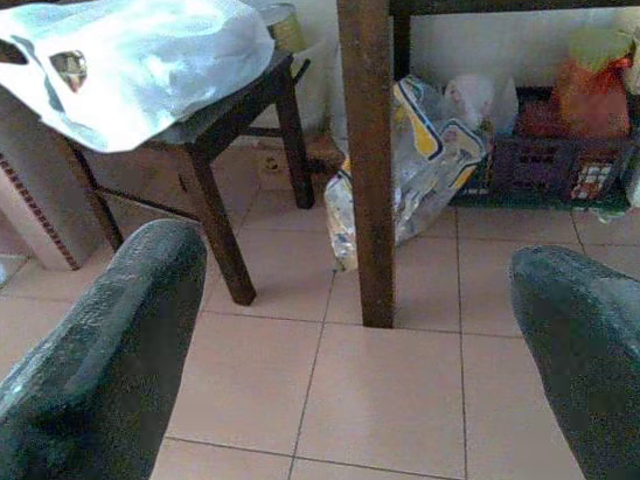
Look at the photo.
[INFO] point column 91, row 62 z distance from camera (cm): 69.8
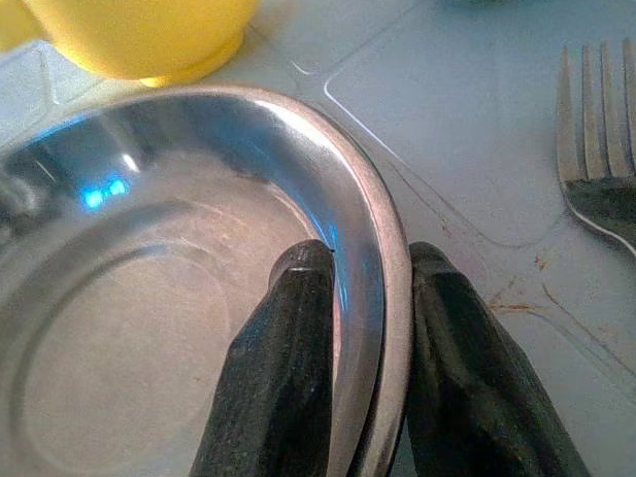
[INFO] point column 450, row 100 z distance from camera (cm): 14.4
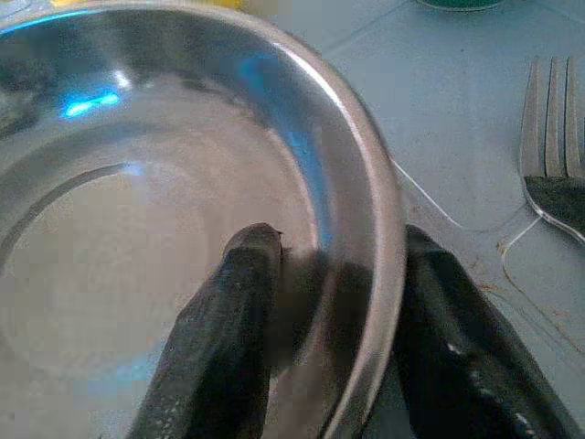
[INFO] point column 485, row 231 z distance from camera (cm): 10.3
